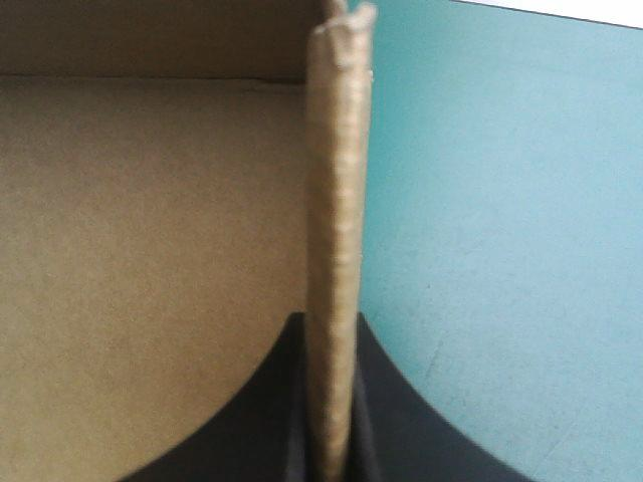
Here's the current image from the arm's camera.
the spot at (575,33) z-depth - 40.0cm
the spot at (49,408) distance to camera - 19.1cm
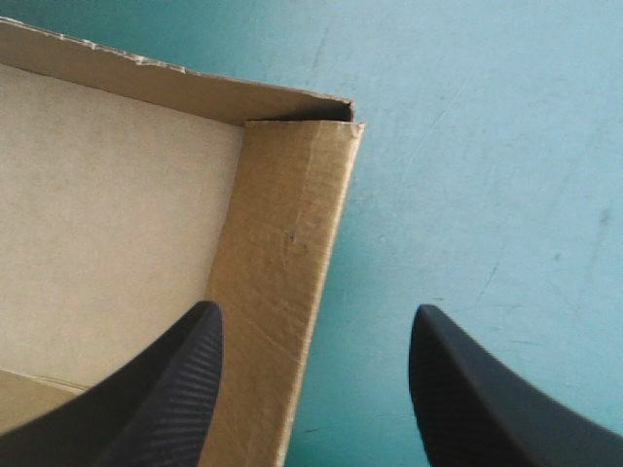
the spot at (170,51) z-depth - 28.5cm
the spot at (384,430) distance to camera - 28.3cm
